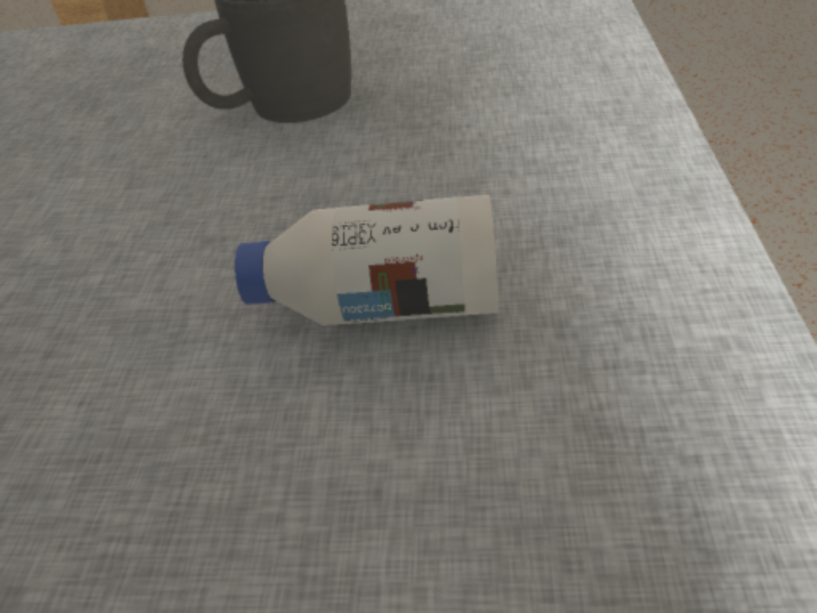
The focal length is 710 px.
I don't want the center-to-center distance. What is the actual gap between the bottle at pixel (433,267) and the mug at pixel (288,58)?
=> Around 7 inches.
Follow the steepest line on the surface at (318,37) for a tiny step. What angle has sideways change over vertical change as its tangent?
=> Around 2 degrees.
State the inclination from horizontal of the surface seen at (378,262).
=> Around 51 degrees.
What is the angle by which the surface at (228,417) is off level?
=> Around 0 degrees.
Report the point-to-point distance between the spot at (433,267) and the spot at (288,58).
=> Around 10 inches.
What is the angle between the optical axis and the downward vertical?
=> Around 48 degrees.
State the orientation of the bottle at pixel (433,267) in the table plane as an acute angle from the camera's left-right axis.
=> Around 0 degrees.
